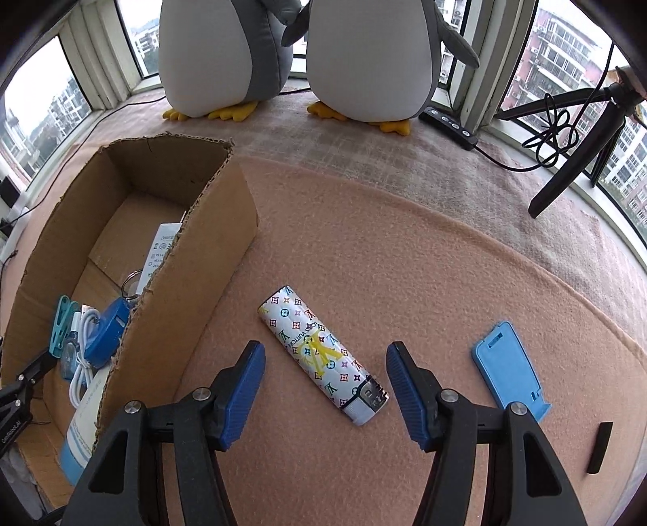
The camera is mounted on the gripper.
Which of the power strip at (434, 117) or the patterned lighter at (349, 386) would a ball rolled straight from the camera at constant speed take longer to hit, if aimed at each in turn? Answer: the power strip
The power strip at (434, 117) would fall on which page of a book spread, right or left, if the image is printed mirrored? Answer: left
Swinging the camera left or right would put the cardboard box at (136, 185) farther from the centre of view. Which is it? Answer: right
